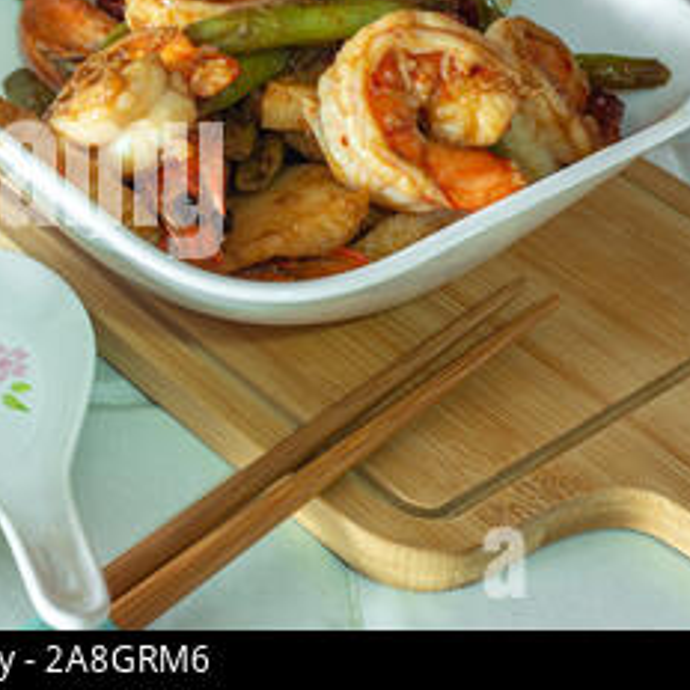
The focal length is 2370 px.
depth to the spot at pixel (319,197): 25.0 inches.
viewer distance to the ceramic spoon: 23.6 inches.
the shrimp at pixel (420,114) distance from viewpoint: 25.0 inches.
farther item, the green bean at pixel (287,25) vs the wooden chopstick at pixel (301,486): The green bean.
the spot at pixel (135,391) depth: 25.1 inches.
